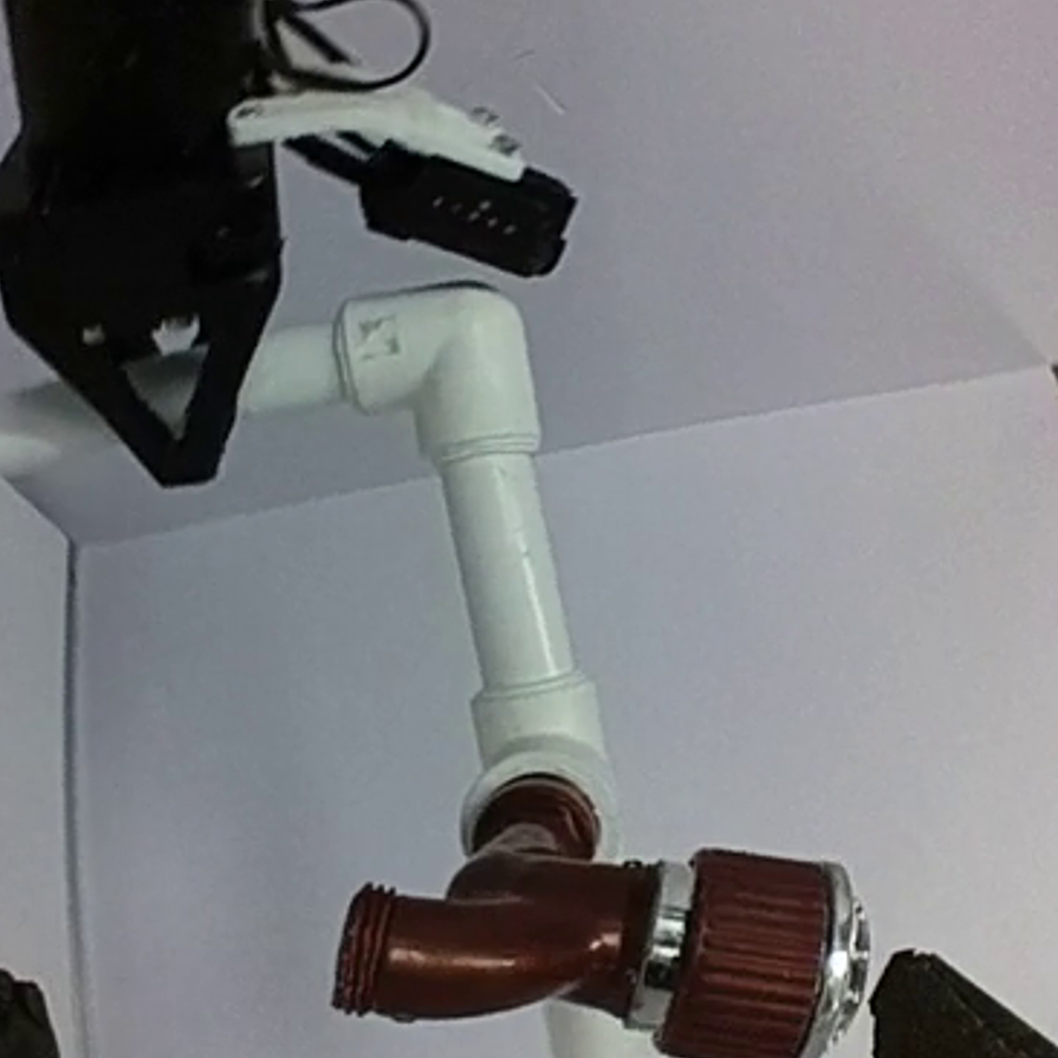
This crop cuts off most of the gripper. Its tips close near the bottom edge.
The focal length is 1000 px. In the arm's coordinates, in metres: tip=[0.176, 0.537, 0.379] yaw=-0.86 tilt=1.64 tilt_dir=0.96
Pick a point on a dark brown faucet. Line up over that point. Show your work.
Dark brown faucet: pixel (570, 952)
Going straight down, the gripper lands: left of the picture
Offset right in the picture ~ 0.029 m
Offset up in the picture ~ 0.049 m
Picture right, in the arm's axes = (cos(yaw), sin(yaw)) = (cos(-0.86), sin(-0.86)) = (0.652, -0.758)
Picture up, in the arm's axes = (-sin(yaw), cos(yaw)) = (0.758, 0.652)
Move = offset right * picture right + offset up * picture up = 0.029 * (0.652, -0.758) + 0.049 * (0.758, 0.652) = (0.056, 0.010) m
New position = tip + move = (0.176, 0.537) + (0.056, 0.010) = (0.232, 0.547) m
Length of the move = sqrt(0.056**2 + 0.010**2) = 0.057 m
Already lined up (within 0.02 m)? 0.057 >= 0.02, so no
